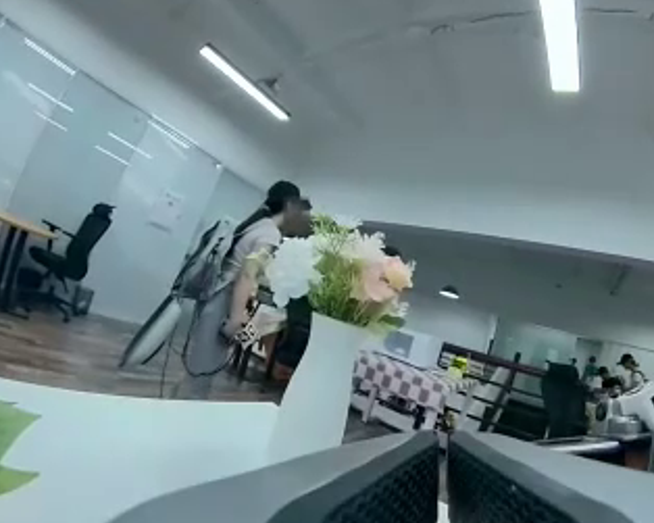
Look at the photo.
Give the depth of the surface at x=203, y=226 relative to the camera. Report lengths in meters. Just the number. 4.625
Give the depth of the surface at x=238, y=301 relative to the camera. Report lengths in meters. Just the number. 1.628
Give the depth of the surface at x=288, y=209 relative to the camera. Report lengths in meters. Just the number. 1.842
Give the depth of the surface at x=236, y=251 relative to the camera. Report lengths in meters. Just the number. 1.682
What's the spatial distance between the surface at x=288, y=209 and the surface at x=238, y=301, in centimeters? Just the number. 57.5
